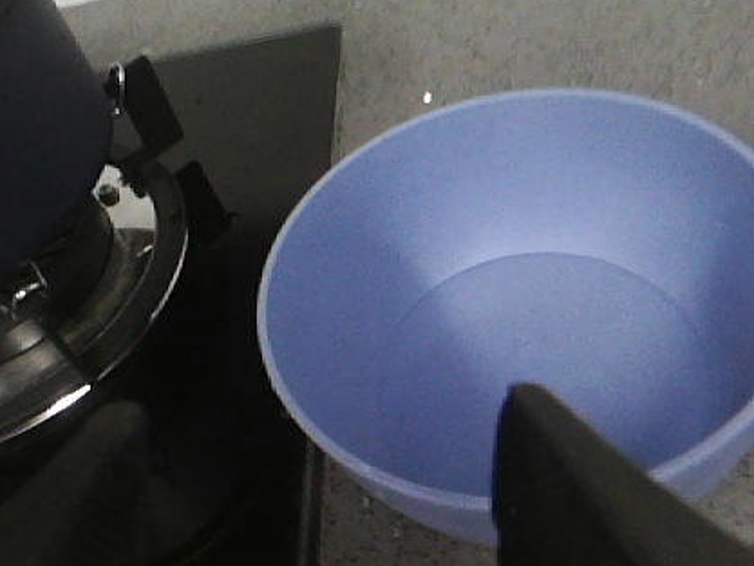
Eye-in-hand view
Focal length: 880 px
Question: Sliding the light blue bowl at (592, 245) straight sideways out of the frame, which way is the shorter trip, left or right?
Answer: right

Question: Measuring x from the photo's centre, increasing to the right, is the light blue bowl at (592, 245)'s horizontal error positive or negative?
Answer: positive

